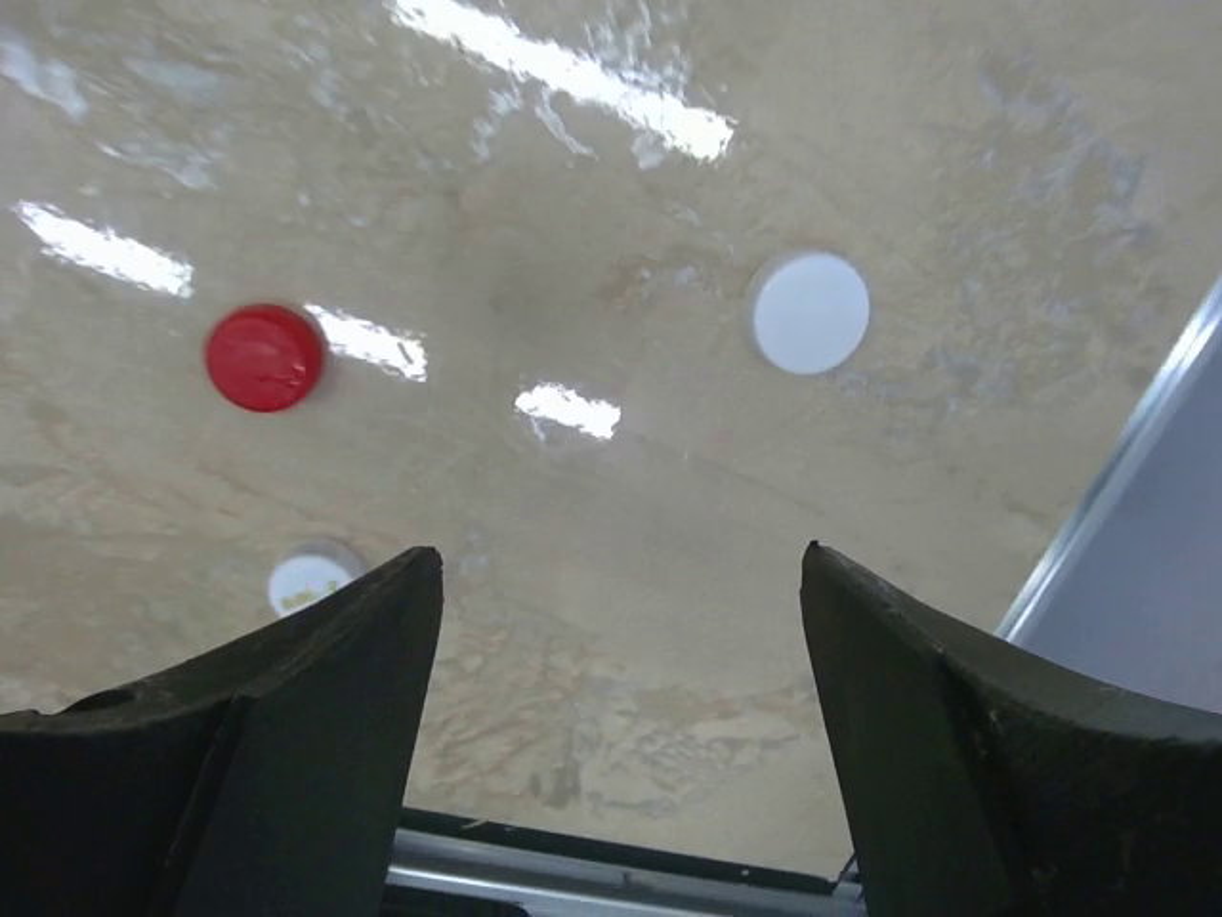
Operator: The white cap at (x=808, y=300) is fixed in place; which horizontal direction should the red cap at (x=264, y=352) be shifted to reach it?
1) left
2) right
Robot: 2
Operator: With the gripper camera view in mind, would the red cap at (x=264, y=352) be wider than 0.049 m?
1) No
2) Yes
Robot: 1
